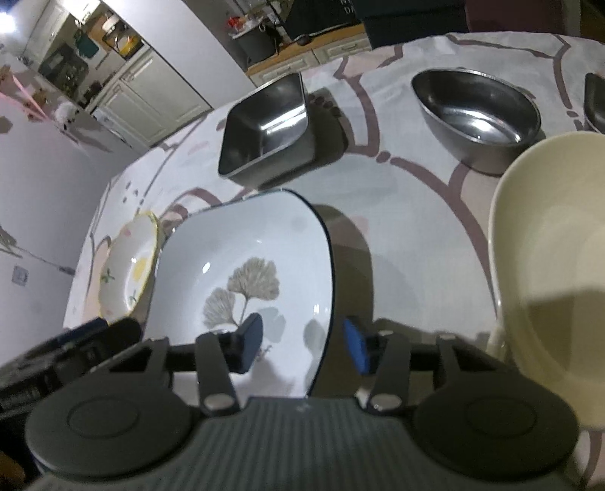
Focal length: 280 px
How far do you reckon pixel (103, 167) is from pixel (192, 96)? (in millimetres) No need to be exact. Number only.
1414
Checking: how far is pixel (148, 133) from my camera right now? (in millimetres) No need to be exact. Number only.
2226
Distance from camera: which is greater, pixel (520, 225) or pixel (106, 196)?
pixel (106, 196)
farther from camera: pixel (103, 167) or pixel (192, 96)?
pixel (192, 96)
